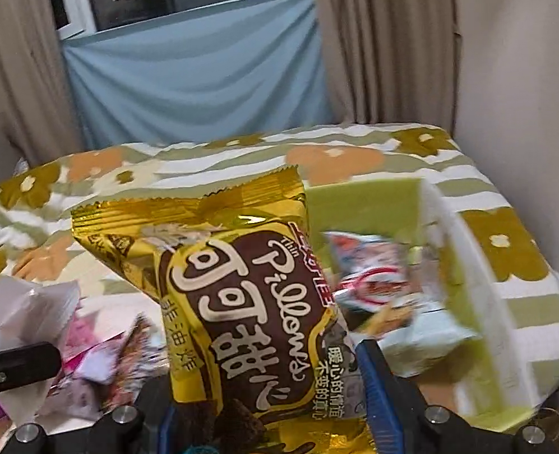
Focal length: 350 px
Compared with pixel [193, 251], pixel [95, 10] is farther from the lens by 113 centimetres.
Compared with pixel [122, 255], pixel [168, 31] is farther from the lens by 122 centimetres.
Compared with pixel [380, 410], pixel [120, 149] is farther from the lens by 127 centimetres.
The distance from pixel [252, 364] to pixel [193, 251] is 4 centimetres.
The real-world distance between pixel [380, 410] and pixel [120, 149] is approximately 150 centimetres.
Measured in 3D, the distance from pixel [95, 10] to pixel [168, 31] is 42 centimetres.
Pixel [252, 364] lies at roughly 9 centimetres from the camera.
